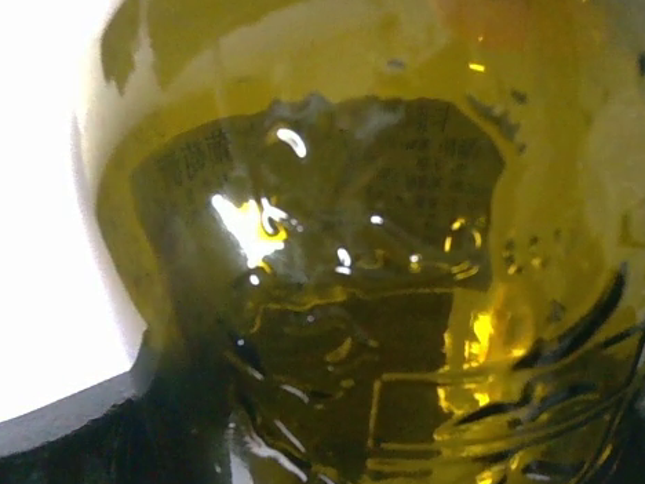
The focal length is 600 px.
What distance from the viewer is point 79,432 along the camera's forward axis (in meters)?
0.084

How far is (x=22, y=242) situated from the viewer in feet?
1.944

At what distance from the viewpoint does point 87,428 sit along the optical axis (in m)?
0.086

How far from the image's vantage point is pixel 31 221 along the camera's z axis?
0.593m

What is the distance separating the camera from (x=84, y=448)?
82mm

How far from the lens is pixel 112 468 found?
88 mm

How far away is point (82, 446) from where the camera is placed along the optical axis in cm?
8.2
